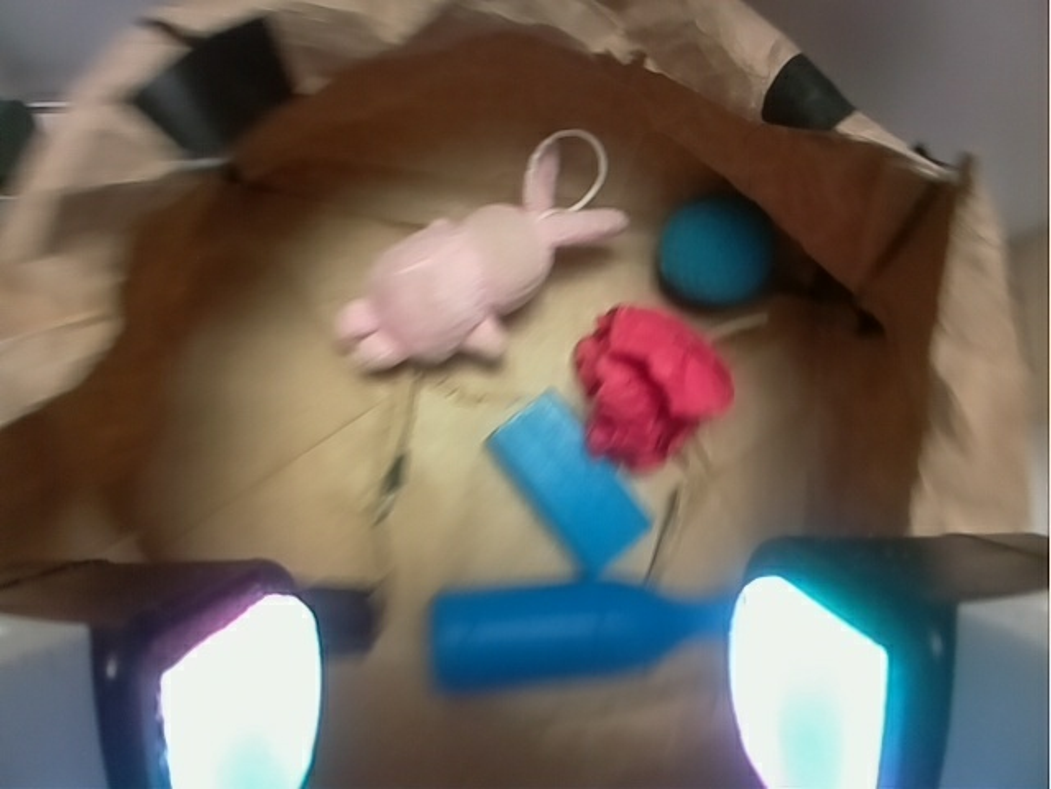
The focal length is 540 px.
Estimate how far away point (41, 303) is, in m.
0.114
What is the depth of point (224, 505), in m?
0.198
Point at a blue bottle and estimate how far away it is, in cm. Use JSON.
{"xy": [498, 640], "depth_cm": 16.8}
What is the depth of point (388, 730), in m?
0.190
